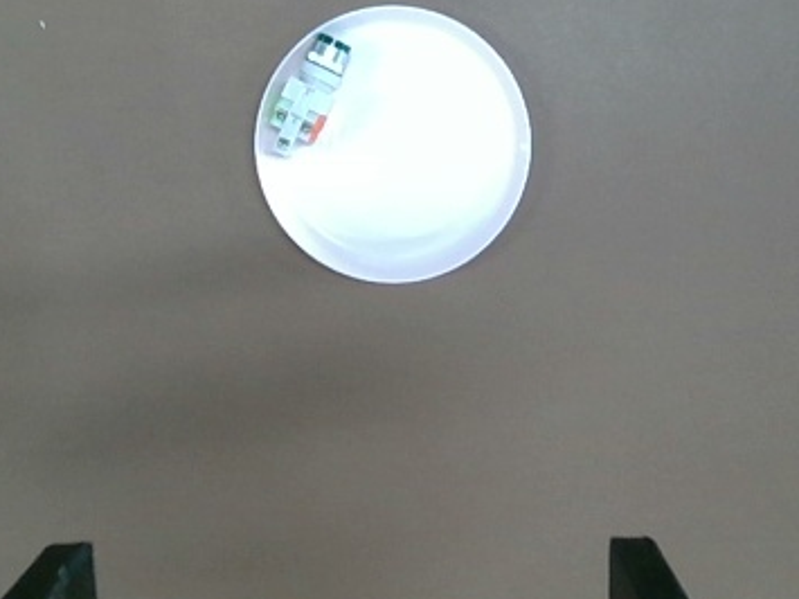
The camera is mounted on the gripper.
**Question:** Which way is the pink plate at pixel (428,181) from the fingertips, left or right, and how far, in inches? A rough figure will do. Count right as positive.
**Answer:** 1

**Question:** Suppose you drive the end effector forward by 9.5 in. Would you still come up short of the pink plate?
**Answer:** Yes.

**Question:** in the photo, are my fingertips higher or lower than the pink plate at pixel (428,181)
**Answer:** Lower.

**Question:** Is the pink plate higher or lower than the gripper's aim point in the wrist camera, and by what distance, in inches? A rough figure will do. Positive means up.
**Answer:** 2

